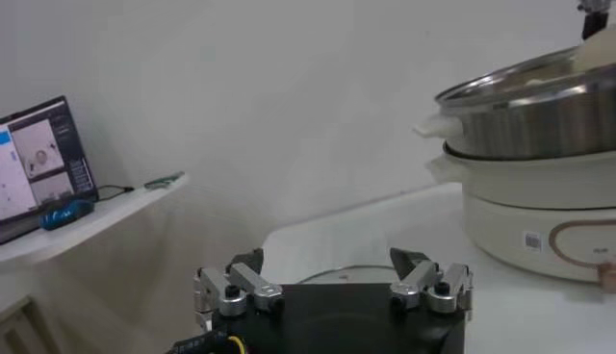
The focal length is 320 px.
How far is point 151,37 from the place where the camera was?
72.6 cm

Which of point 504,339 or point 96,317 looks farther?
point 96,317

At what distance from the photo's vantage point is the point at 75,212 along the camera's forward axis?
0.507 m

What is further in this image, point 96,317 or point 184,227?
point 96,317

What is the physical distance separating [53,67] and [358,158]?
0.785m

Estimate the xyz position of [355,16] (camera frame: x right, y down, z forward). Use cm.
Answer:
(9.3, -34.0, 65.5)

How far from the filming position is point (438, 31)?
0.643 meters

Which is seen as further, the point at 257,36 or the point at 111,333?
the point at 111,333

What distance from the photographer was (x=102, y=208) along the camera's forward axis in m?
0.560

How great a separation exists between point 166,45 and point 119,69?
13.9 centimetres

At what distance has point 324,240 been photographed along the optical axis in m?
0.638

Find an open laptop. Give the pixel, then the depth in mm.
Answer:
(38, 164), 728 mm

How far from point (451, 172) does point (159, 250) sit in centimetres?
79.0

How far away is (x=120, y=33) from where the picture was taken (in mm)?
733

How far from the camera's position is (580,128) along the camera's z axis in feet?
0.909

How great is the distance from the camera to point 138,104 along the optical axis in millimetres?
774

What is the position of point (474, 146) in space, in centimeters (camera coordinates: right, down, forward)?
(19.2, -3.9, 36.9)

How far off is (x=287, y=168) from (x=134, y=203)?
34.9 cm
